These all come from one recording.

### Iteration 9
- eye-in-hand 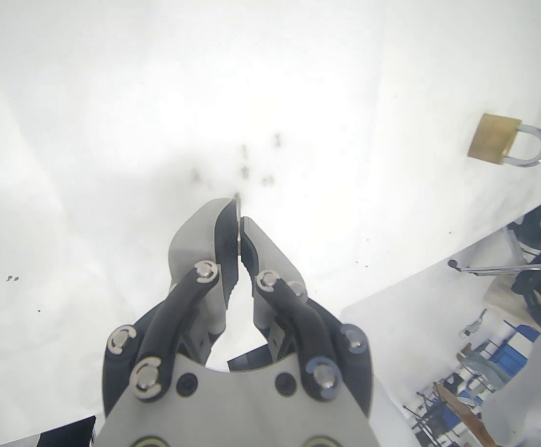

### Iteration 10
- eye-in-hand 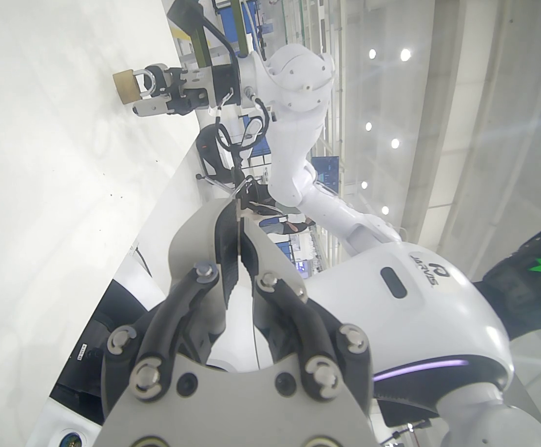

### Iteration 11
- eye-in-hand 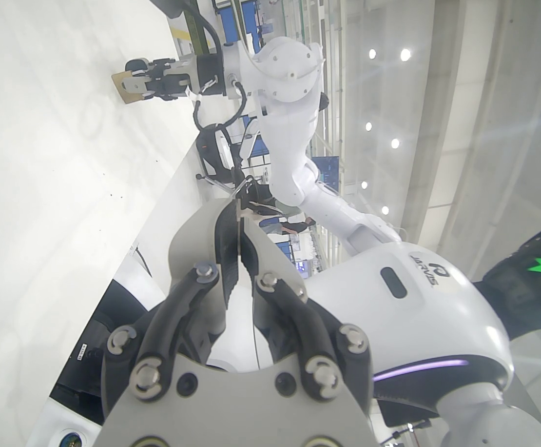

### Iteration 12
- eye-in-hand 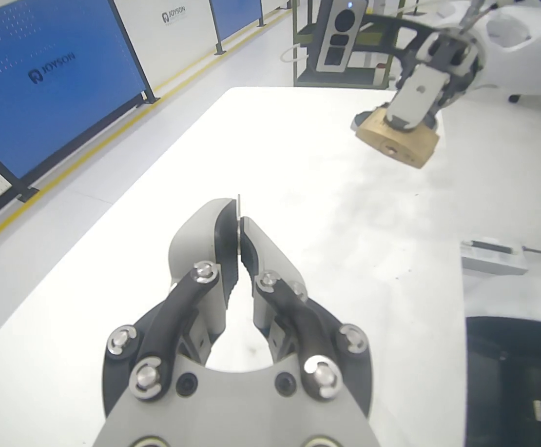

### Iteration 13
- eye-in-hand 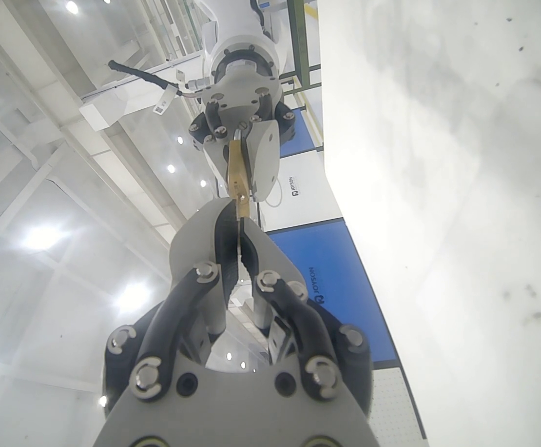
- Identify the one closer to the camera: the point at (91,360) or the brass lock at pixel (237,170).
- The brass lock at pixel (237,170)
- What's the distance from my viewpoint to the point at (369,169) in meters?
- 0.448 metres
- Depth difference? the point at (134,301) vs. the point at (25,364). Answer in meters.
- 1.549 metres
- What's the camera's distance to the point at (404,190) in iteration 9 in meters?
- 0.238 metres
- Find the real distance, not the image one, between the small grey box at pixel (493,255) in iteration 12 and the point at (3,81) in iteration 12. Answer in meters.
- 2.709 metres
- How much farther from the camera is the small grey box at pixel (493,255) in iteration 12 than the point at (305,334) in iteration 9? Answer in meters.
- 0.826 metres
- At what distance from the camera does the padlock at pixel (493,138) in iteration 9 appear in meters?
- 0.234 metres
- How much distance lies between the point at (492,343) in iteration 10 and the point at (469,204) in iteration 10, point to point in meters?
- 5.221 metres
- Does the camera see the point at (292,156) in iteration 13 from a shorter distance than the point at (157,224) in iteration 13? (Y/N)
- Y
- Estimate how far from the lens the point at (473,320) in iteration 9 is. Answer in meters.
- 3.500 metres
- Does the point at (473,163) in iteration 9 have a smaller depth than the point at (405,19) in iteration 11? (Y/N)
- Y
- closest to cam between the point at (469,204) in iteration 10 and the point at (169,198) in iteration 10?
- The point at (169,198) in iteration 10
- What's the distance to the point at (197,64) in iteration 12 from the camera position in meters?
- 2.720 metres
